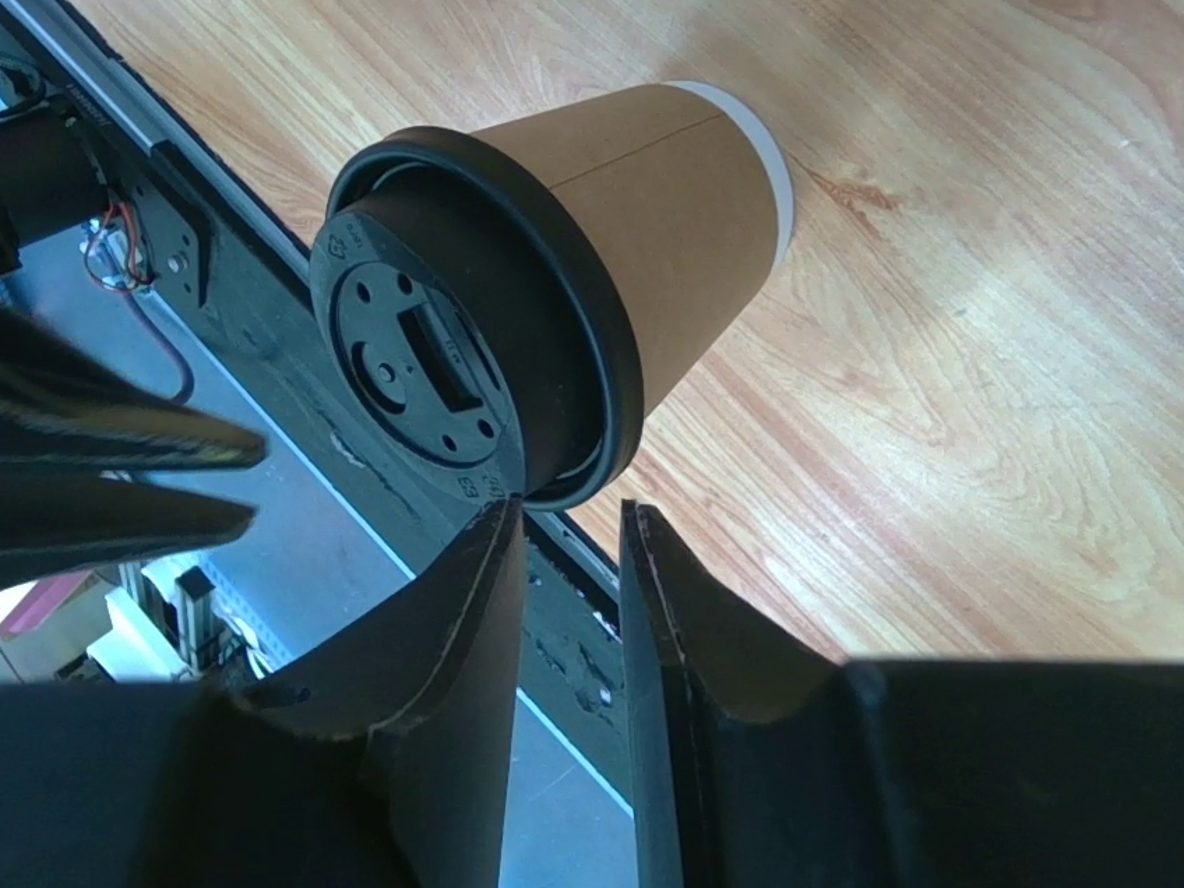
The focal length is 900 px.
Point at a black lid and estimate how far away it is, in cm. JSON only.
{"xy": [474, 323], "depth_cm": 16.1}
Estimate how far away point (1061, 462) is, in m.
0.221
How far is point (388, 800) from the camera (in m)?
0.052
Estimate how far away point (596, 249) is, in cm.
16.9
